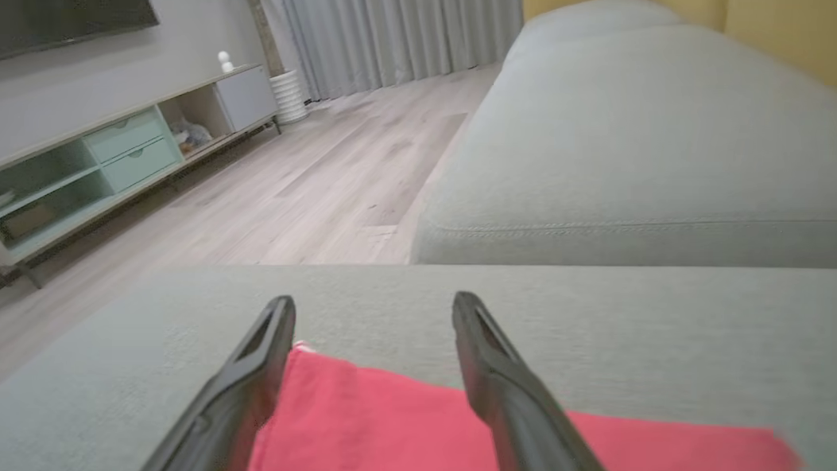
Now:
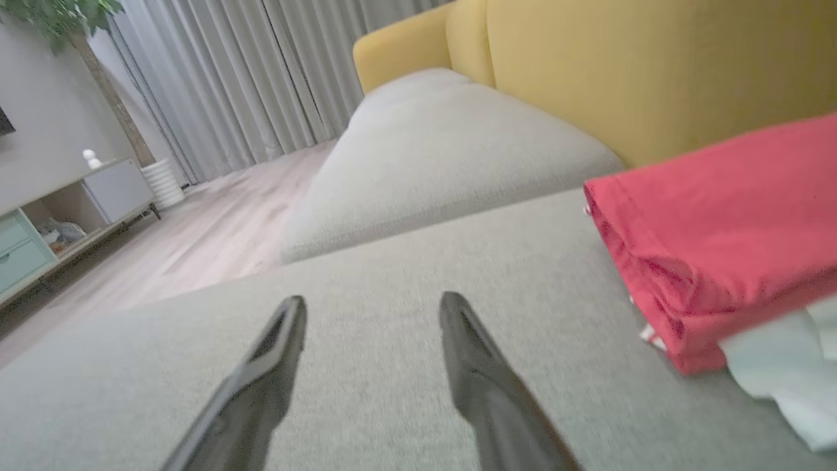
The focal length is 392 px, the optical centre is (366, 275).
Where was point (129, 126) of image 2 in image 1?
[265, 30]
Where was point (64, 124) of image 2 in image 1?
[205, 21]
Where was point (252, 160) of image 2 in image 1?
[379, 82]
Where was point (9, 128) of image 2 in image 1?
[153, 20]
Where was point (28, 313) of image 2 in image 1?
[154, 207]
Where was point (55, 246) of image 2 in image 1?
[183, 146]
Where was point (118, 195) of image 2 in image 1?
[246, 103]
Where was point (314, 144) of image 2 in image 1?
[449, 72]
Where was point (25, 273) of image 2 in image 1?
[154, 169]
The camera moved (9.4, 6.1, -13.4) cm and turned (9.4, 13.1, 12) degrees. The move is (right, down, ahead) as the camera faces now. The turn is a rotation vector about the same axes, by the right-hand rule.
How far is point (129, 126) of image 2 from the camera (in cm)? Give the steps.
Match in image 1: (265, 30)
Lens distortion: small
Without the rotation = (265, 30) rotated by (-9.4, -13.1, -12) degrees = (130, 127)
Disparity in x = 130 − 129 = 1 px, too small to triangulate
Estimated depth ≈ 301.2 cm
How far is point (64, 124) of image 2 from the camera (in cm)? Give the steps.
Match in image 1: (205, 21)
Lens distortion: small
Without the rotation = (205, 21) rotated by (-9.4, -13.1, -12) degrees = (60, 125)
Disparity in x = 60 − 64 = -4 px, too small to triangulate
Estimated depth ≈ 269.1 cm
